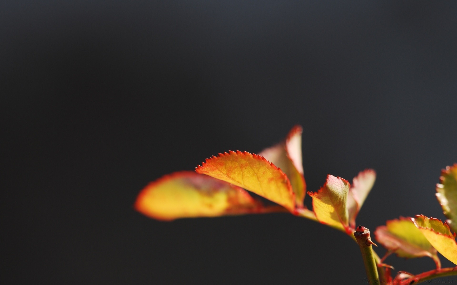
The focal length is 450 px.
<question>Would the small green leaf @ x=405, y=239 go between two walls 0.02 m apart?
(A) No
(B) Yes</question>
<answer>B</answer>
<question>Planning a pinch grasp: is the backlit leaf @ x=194, y=198 narrower than the 0.025 m finger gap?
(A) No
(B) Yes</question>
<answer>B</answer>
<question>What's your best estimate of how long the backlit leaf @ x=194, y=198 is?
(A) 0.04 m
(B) 0.02 m</question>
<answer>A</answer>
<question>The small green leaf @ x=405, y=239 — real length?
(A) 0.02 m
(B) 0.03 m
(C) 0.12 m
(D) 0.06 m</question>
<answer>A</answer>
